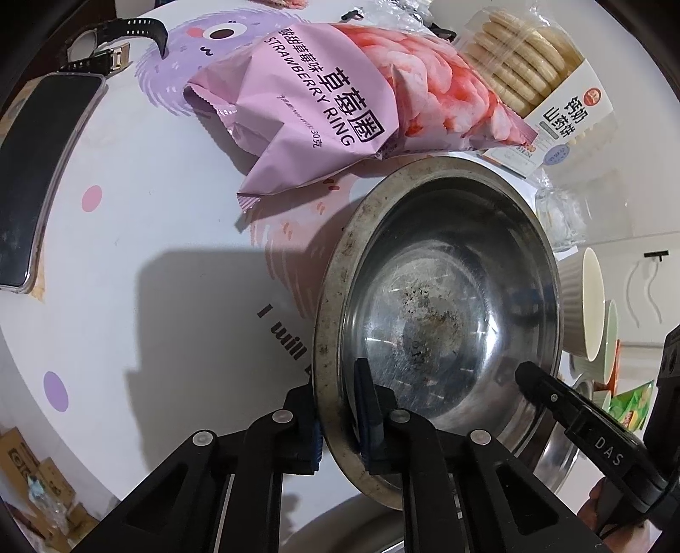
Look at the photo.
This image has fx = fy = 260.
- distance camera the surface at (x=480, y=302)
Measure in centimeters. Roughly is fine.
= 17
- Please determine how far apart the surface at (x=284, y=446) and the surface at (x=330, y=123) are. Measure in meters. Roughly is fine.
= 0.11
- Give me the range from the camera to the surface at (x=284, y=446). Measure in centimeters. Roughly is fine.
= 7
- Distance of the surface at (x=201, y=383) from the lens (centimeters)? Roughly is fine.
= 11
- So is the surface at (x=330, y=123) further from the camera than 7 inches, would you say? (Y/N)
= N
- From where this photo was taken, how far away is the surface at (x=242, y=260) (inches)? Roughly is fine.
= 5
